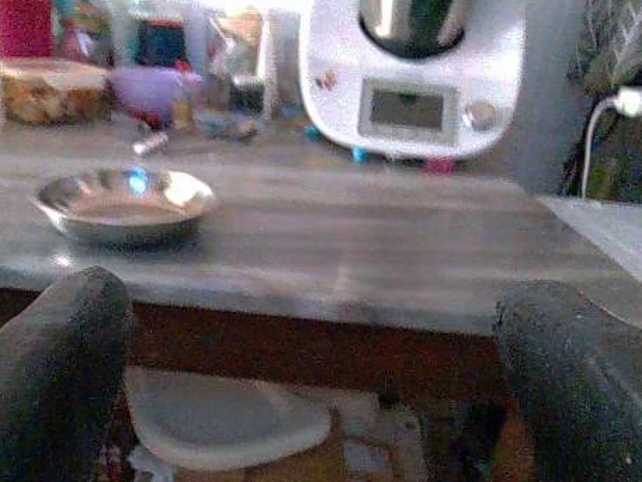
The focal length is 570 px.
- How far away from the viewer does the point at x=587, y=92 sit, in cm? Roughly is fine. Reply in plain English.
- Its depth is about 90 cm.
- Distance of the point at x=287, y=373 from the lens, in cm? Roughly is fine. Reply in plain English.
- Around 39 cm.
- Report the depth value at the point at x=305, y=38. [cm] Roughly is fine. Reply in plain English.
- 77 cm.
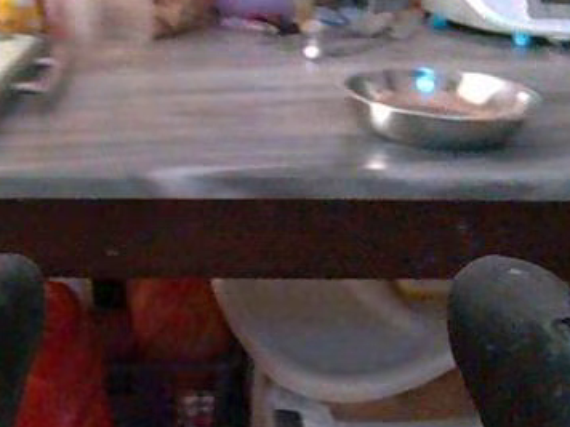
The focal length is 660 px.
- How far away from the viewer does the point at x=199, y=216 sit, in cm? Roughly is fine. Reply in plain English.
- Its depth is about 40 cm.
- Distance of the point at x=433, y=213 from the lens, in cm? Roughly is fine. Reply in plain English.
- Around 42 cm.
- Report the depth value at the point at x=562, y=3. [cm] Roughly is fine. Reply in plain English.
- 79 cm.
